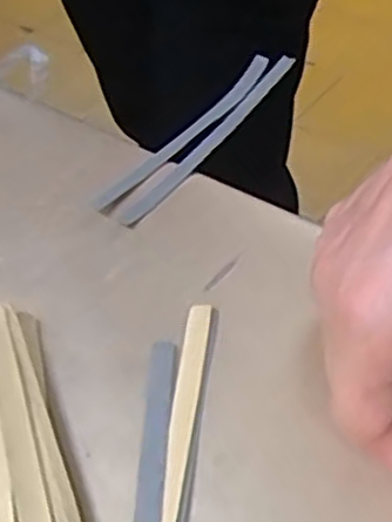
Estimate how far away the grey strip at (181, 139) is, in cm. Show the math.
Edge pixels: (98, 211), (267, 61)
Actual size: about 10.9 cm
Size in pixels = sqrt((267 - 98)^2 + (211 - 61)^2) = 226 px
Focal length: about 790 px
Distance = focal length * actual size / size in pixels = 790 * 10.9 / 226 = 38.1 cm
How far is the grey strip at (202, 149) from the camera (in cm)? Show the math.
Edge pixels: (122, 223), (295, 62)
Actual size: about 11.3 cm
Size in pixels = sqrt((295 - 122)^2 + (223 - 62)^2) = 236 px
Distance = focal length * actual size / size in pixels = 790 * 11.3 / 236 = 37.8 cm
